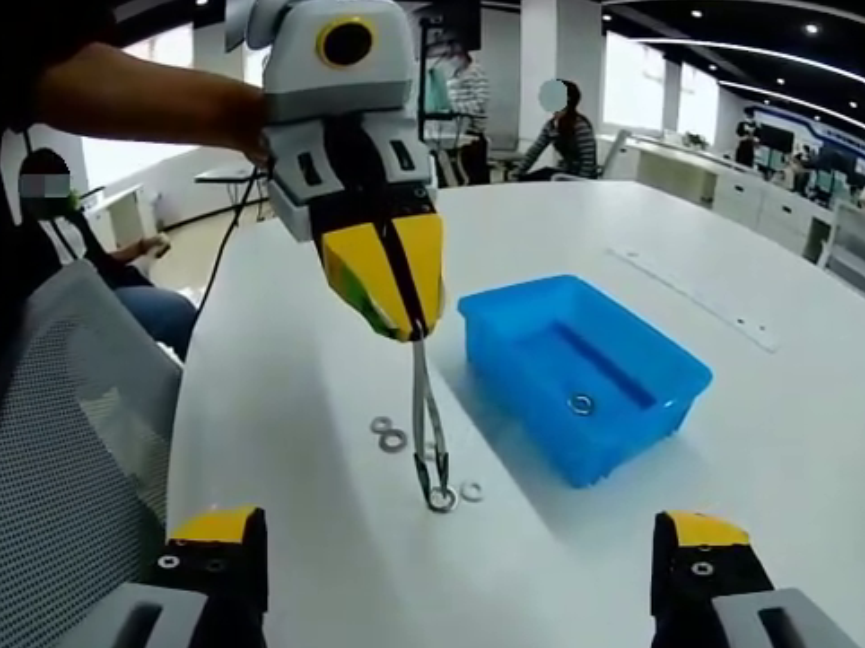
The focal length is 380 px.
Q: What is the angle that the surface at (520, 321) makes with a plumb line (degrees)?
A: ~9 deg
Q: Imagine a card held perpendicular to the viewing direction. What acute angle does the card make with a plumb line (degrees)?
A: ~32 deg
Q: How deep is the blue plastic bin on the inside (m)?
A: ~0.05 m
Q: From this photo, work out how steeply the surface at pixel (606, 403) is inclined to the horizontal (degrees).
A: ~0 deg
